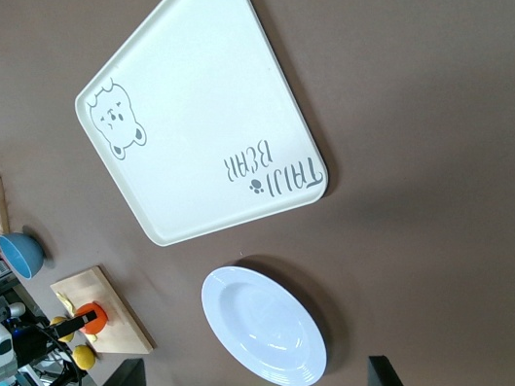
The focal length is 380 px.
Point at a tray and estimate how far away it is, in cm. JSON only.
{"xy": [190, 117], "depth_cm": 47.1}
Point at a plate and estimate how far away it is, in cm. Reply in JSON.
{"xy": [257, 320], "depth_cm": 58.4}
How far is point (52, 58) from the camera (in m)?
0.578
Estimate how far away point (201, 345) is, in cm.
74.9
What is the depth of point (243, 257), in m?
0.548
